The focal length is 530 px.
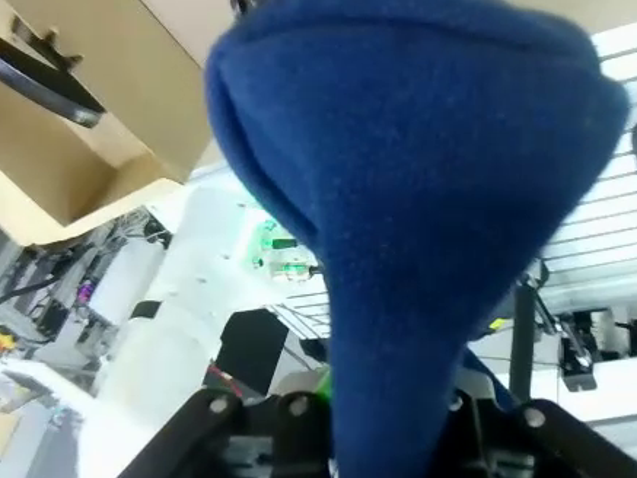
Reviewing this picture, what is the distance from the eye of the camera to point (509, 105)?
0.065 metres

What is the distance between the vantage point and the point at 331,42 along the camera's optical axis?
69mm

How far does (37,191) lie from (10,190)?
31 mm

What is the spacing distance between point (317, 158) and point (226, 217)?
613 millimetres

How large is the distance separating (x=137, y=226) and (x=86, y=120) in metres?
2.001

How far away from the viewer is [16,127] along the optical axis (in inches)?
16.44

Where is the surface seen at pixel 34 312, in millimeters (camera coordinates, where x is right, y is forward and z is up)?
(-1105, 1818, -295)

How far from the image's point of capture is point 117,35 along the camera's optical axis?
12.23 inches

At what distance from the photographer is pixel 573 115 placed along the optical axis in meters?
0.064

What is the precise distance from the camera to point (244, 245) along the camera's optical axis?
66.5 cm

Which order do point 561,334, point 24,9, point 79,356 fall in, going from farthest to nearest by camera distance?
1. point 79,356
2. point 561,334
3. point 24,9

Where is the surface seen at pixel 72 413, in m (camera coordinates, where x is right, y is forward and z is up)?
(-1.171, 2.198, -0.825)

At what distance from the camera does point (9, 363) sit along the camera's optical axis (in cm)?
205.7

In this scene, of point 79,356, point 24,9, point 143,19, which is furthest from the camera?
point 79,356

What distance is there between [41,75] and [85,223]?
0.436 feet

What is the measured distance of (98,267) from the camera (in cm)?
221.1

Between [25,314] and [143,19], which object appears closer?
[143,19]

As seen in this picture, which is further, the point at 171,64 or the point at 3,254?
the point at 3,254

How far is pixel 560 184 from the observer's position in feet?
0.224

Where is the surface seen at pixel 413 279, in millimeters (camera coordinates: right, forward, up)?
(14, 75, -6)

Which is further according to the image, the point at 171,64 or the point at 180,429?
the point at 171,64

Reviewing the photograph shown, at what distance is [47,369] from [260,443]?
212.4 cm
